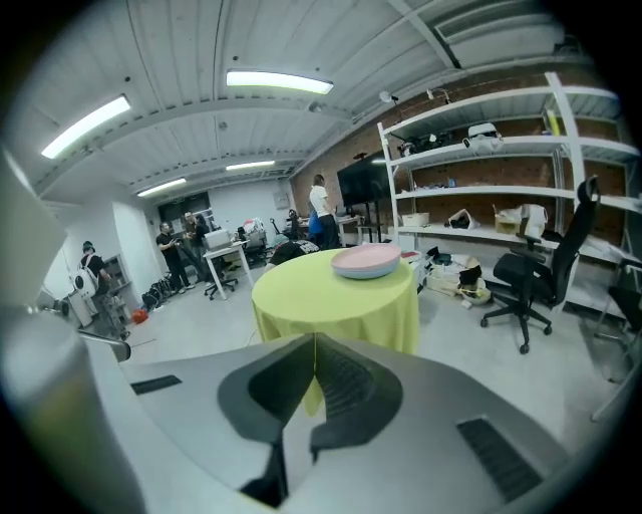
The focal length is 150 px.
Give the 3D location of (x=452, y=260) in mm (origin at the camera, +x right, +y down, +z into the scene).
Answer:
(1496, 1, 1349)

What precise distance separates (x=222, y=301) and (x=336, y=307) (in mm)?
2366

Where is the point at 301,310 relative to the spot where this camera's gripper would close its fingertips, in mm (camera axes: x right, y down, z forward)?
(-34, 73, 260)

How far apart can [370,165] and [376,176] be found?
207mm

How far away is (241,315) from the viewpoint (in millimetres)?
1665

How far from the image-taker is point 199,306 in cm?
203.0

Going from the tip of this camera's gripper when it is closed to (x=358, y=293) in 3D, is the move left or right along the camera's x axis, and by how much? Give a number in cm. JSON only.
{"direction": "right", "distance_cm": 11.5}

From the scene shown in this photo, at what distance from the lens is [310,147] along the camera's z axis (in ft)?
12.151

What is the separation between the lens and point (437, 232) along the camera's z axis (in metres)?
1.405

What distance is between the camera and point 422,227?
154.4 cm

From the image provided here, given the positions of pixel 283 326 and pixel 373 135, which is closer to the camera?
pixel 283 326

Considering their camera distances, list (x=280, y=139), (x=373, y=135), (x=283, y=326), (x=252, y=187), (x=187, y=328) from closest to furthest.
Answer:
(x=283, y=326), (x=187, y=328), (x=373, y=135), (x=280, y=139), (x=252, y=187)

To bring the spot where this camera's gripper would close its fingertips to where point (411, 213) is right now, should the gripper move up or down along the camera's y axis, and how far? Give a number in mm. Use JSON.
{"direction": "up", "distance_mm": 802}

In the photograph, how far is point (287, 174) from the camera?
5.161 meters

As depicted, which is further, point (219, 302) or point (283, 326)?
point (219, 302)

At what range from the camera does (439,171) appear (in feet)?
5.129

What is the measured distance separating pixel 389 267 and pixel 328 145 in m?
3.790

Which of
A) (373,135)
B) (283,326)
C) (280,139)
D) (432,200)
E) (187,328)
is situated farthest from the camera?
(280,139)

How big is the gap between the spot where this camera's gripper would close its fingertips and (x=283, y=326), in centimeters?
27.8

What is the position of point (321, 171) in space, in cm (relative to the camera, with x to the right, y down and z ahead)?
(10.4, -243.4, 377.8)

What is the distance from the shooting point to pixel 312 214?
2.920m

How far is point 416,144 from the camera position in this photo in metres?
1.284

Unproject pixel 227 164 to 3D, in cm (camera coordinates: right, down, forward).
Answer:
(-219.6, -234.1, 299.5)

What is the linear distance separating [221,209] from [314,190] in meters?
3.957

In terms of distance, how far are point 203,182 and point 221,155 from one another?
1.591 metres

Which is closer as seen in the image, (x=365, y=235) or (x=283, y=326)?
(x=283, y=326)

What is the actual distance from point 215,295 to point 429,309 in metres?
3.069
